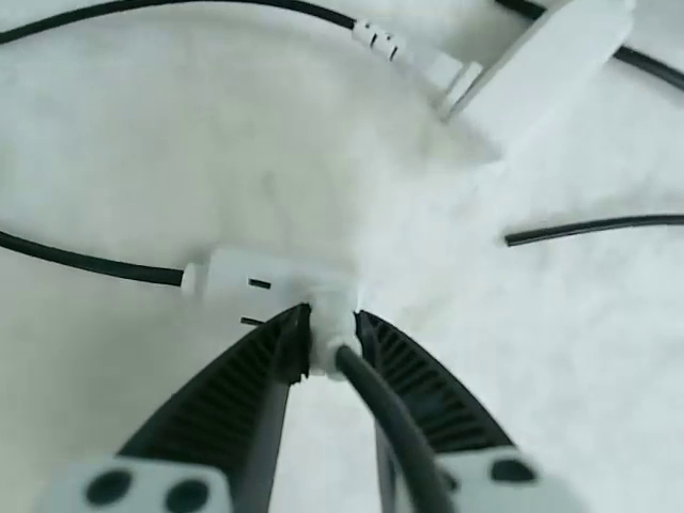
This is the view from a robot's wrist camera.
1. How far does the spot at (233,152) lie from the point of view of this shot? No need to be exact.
15 centimetres.
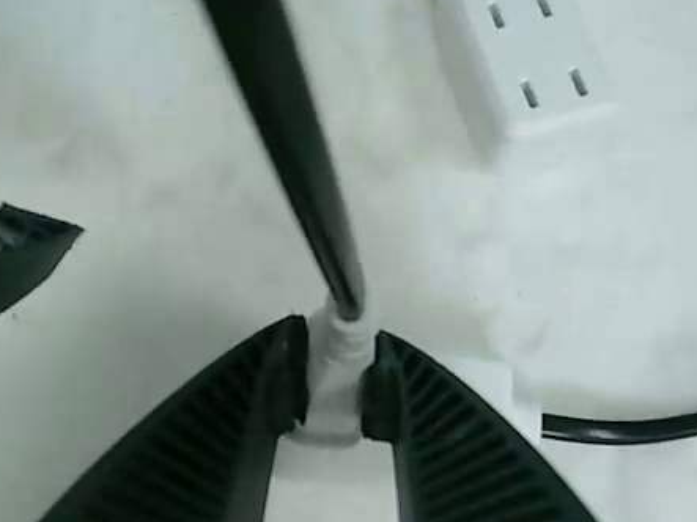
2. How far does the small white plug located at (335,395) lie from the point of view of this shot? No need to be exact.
12 centimetres.
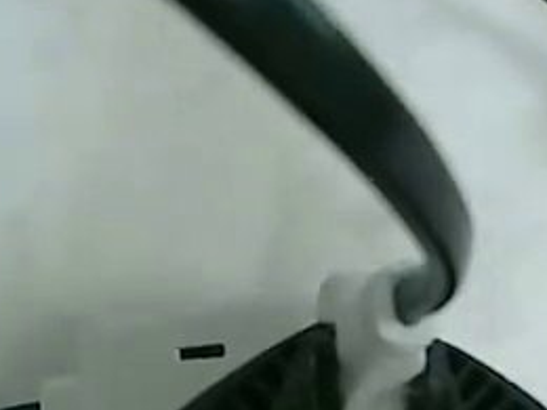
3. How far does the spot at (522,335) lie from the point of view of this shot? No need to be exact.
17 centimetres.
